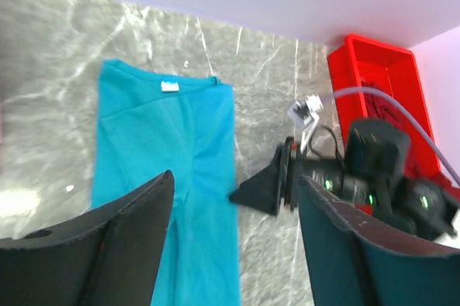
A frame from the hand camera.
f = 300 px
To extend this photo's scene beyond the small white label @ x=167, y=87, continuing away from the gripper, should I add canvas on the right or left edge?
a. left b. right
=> a. left
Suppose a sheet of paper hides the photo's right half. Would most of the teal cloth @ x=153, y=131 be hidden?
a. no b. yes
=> a. no
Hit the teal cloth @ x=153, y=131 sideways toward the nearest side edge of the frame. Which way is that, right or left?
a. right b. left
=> b. left
